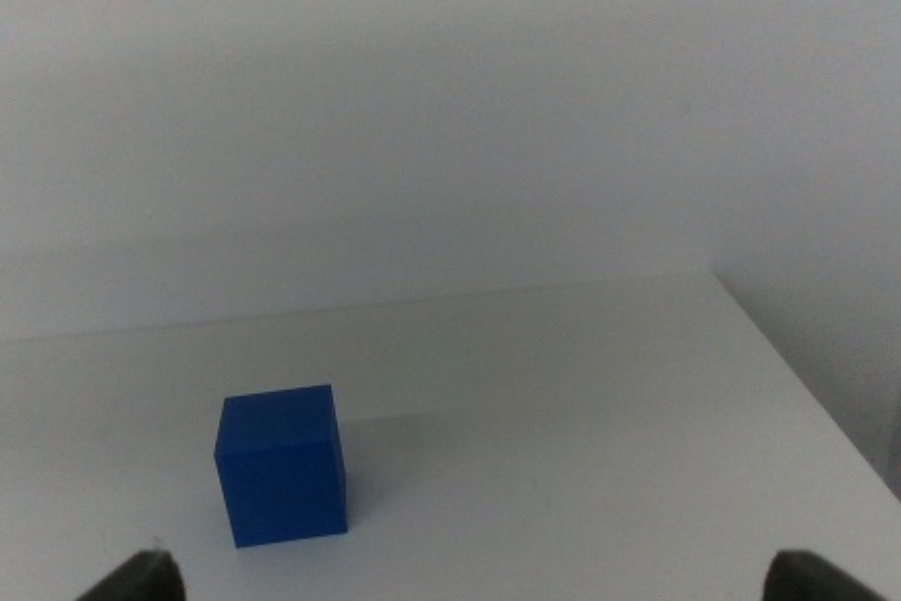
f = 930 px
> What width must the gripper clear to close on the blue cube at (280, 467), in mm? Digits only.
52
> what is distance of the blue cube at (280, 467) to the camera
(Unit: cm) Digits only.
39.5
